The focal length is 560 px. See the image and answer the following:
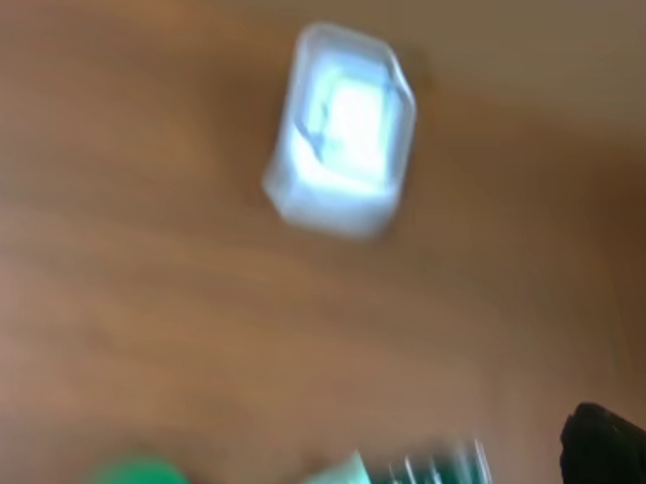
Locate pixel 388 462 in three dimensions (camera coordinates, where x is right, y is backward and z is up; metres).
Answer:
(0.048, -0.426, -0.166)

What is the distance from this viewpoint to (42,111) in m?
0.412

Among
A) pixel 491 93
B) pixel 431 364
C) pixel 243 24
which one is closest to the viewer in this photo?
pixel 431 364

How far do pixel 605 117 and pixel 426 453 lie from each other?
43.3 cm

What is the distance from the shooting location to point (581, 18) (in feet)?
1.751

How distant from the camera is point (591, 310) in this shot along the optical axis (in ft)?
1.795

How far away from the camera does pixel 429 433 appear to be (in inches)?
17.57

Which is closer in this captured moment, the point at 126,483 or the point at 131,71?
the point at 126,483

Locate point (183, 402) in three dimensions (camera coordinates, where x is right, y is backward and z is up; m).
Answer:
(-0.098, -0.385, -0.112)

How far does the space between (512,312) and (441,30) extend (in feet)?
0.922

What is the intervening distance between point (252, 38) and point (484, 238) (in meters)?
0.280

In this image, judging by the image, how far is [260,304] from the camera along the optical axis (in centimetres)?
42.9

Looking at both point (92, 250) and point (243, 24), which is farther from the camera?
point (243, 24)

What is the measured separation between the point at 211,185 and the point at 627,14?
40.9 centimetres

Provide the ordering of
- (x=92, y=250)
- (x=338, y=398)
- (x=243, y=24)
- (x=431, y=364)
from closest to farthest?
1. (x=92, y=250)
2. (x=338, y=398)
3. (x=431, y=364)
4. (x=243, y=24)

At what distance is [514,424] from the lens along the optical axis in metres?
0.477

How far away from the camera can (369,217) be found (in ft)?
1.577

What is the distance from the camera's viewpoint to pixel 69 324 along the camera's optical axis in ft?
1.223

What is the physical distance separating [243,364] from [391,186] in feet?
0.584

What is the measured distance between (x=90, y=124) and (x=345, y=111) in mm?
198

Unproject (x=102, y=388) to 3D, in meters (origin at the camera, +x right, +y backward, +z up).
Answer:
(-0.150, -0.368, -0.099)

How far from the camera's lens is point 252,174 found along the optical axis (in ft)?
1.510

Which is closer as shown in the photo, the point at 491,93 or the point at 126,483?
the point at 126,483
